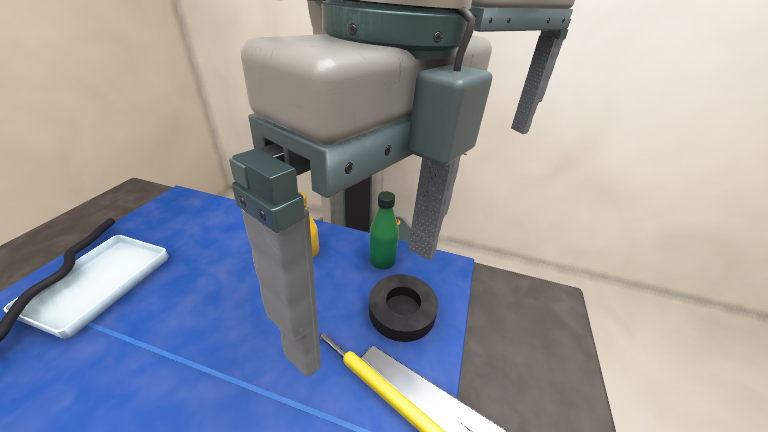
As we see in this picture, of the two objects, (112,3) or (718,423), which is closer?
(718,423)

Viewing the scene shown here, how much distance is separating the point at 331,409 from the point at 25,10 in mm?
1558

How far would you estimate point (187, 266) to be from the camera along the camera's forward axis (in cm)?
57.0

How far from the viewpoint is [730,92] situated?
1062mm

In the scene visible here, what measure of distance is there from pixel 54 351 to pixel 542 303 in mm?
744

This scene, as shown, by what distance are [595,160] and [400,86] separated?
58.65 inches

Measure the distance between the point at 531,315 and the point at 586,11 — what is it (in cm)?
109.3

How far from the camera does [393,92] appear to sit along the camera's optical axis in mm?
120

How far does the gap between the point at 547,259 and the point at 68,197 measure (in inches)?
85.71

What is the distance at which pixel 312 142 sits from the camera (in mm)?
110

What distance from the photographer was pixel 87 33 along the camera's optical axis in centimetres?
118.9

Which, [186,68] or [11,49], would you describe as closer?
[11,49]

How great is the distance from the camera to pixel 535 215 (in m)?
1.54

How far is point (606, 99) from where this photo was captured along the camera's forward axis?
1.18 m

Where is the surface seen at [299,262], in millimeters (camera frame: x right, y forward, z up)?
(-37, 136, -20)

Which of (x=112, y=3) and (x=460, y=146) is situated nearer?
(x=460, y=146)

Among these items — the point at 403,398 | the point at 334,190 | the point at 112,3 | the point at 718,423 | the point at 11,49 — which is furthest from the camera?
the point at 112,3

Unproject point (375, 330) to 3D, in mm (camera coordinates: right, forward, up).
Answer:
(-13, 485, -177)

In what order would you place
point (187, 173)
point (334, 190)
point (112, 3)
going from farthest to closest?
point (187, 173)
point (112, 3)
point (334, 190)

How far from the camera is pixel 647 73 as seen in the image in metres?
1.10

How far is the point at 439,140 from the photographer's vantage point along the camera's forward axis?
5.21 inches

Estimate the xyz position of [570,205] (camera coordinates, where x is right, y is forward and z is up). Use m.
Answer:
(0.864, 1.456, 0.049)

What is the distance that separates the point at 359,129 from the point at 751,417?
5.950 feet
